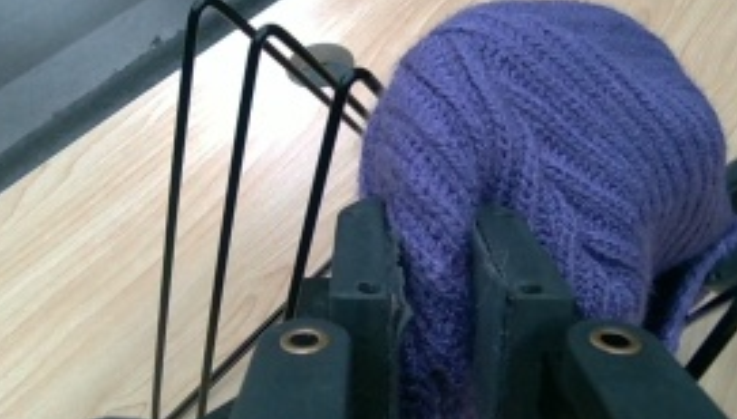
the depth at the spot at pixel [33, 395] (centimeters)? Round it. 29
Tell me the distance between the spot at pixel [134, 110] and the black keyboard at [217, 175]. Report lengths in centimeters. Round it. no black keyboard visible
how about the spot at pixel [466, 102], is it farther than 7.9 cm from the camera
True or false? true
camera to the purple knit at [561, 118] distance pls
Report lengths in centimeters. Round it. 11
